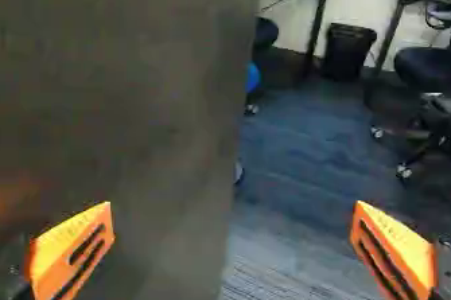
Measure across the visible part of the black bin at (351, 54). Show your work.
Real span: about 31.9 cm
Edges: (327, 50), (366, 57)
Apparent span = sqrt((366 - 327)^2 + (57 - 50)^2) = 40 px
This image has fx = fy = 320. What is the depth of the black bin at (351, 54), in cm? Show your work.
Depth = focal length * real span / apparent span = 320 * 31.9 / 40 = 255.2 cm
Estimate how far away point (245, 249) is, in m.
1.214
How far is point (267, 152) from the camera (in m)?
1.744
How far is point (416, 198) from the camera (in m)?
1.523
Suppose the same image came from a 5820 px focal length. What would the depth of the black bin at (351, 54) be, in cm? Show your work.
Depth = focal length * real span / apparent span = 5820 * 31.9 / 40 = 4641.4 cm
